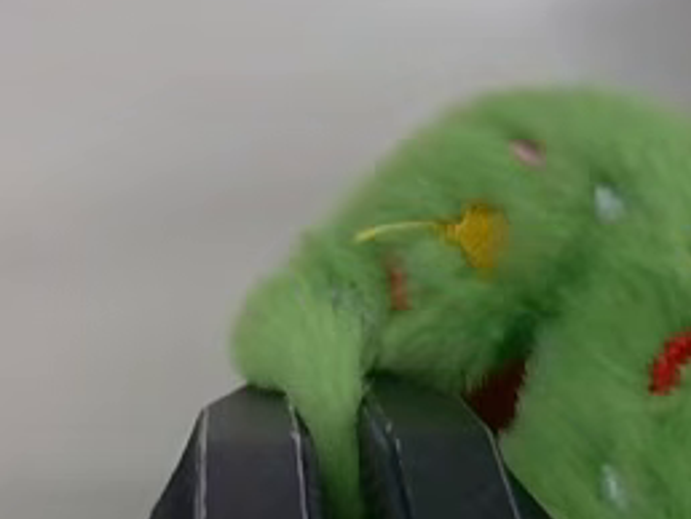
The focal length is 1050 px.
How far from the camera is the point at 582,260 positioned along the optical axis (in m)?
0.09

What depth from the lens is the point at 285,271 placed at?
96 mm

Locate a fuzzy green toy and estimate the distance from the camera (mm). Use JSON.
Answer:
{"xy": [609, 341], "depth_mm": 88}

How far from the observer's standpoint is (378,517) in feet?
0.25

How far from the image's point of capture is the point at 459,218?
0.09m

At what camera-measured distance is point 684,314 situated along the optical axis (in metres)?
0.09

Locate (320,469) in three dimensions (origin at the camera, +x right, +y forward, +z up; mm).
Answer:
(-2, 83, -17)

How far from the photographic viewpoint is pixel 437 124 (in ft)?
0.32

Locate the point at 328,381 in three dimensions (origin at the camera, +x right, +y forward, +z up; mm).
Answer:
(-2, 88, -10)

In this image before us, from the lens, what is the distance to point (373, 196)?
0.10 meters

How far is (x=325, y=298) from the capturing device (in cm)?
9.2

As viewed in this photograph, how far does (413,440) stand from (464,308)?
15 millimetres
